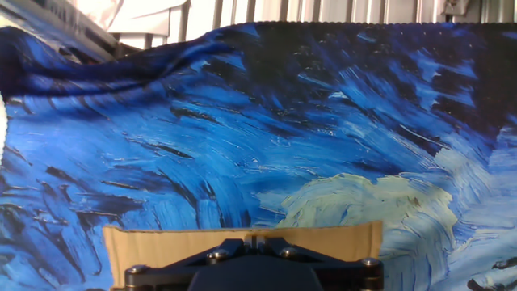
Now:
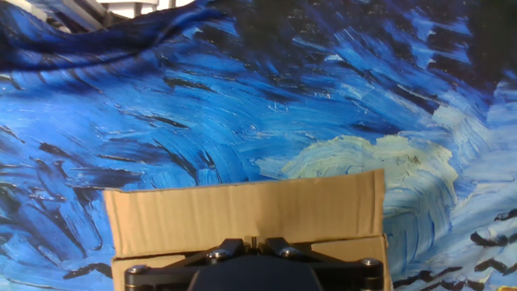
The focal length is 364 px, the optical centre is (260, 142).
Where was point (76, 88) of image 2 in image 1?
[84, 115]
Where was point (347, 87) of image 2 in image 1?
[350, 125]
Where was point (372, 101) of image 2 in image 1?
[375, 140]
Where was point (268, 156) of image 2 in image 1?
[269, 190]
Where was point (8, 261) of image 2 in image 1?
[8, 282]
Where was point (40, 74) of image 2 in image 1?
[51, 100]
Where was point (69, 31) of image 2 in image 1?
[79, 62]
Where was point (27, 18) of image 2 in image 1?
[41, 47]
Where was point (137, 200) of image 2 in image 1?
[135, 240]
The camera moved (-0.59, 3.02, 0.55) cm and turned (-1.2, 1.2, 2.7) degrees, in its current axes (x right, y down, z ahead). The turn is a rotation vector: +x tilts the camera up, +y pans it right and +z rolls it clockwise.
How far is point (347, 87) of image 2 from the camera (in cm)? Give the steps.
Same point in image 1: (350, 125)
Lens distortion: small
With the camera's turn undone = (350, 125) rotated by (1.2, -1.2, -2.7) degrees = (341, 113)
Disparity in y = 113 − 87 = 26 px
Pixels from centre = 113 − 142 = -29 px
Depth = (focal length × move down − pixels from centre × move ahead) / disparity = (364 × 3.02 − (-29) × 0.55) / 26 = (1099.28 − (-15.95)) / 26 = 1115.23 / 26 = 42.9 cm
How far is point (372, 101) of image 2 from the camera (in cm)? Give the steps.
Same point in image 1: (375, 140)
Lens distortion: small
With the camera's turn undone = (375, 140) rotated by (1.2, -1.2, -2.7) degrees = (366, 127)
Disparity in y = 127 − 101 = 26 px
Pixels from centre = 127 − 142 = -15 px
Depth = (focal length × move down − pixels from centre × move ahead) / disparity = (364 × 3.02 − (-15) × 0.55) / 26 = (1099.28 − (-8.25)) / 26 = 1107.53 / 26 = 42.6 cm
